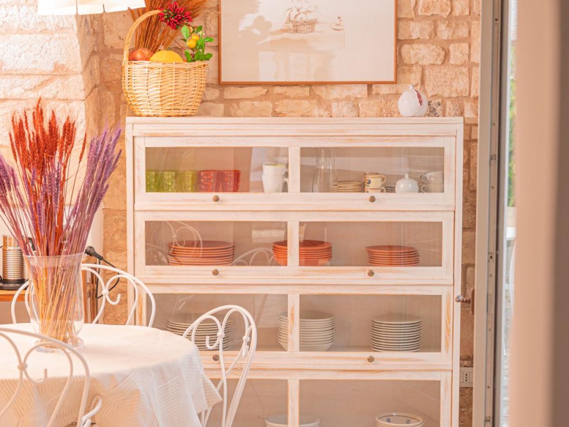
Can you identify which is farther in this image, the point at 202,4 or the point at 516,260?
the point at 202,4

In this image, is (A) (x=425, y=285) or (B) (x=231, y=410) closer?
(B) (x=231, y=410)

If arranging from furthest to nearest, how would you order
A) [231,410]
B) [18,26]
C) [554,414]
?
[18,26] > [231,410] > [554,414]

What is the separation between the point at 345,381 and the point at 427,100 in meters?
1.37

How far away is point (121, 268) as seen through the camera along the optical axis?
391 cm

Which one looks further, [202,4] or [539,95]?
[202,4]

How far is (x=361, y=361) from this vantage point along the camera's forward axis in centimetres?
358

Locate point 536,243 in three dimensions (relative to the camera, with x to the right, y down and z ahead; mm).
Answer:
(365, 43, 1150)

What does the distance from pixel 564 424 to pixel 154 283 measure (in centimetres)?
263

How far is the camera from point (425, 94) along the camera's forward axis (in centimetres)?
387

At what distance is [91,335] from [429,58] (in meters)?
2.17

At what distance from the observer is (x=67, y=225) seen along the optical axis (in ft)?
7.47

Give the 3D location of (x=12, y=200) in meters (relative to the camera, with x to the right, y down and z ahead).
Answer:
(-0.77, -0.04, 2.21)

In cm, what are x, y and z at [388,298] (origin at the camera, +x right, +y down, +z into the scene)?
(48, 39, 363)

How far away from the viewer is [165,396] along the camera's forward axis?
7.40ft

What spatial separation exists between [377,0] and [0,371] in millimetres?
2559

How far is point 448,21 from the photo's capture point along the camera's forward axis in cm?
386

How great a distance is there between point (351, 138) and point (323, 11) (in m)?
0.72

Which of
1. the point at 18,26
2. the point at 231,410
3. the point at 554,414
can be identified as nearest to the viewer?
the point at 554,414

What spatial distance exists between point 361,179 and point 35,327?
1.72m

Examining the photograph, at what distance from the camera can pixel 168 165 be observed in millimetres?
3555

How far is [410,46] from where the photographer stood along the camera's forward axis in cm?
387

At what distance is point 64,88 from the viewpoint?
3.47 metres
